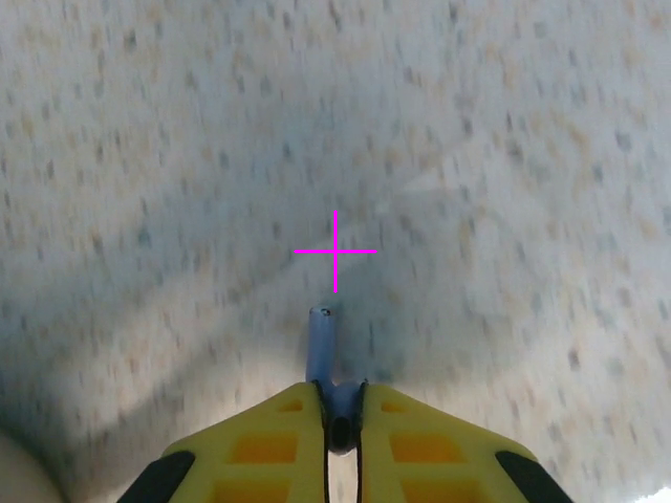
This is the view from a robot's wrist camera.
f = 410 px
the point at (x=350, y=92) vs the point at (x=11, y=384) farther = point at (x=11, y=384)
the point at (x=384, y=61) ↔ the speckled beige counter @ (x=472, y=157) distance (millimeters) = 31
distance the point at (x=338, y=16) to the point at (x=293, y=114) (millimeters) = 26
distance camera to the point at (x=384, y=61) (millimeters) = 98
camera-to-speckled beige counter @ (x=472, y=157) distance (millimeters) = 96
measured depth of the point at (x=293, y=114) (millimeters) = 103
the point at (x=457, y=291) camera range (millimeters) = 98
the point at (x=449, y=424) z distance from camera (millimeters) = 71
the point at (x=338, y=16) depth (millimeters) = 99
